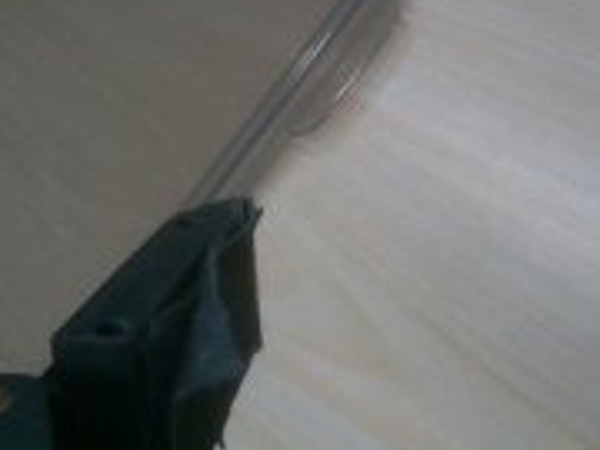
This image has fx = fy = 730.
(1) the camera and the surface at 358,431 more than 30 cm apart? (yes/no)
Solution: no
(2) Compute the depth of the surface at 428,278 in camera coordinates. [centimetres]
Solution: 16.1 cm
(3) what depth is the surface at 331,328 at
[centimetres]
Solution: 17.0 cm
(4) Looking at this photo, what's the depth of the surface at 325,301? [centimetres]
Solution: 17.4 cm
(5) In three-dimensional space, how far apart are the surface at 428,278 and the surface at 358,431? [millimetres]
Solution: 36 mm
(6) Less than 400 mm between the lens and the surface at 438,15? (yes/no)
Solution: yes
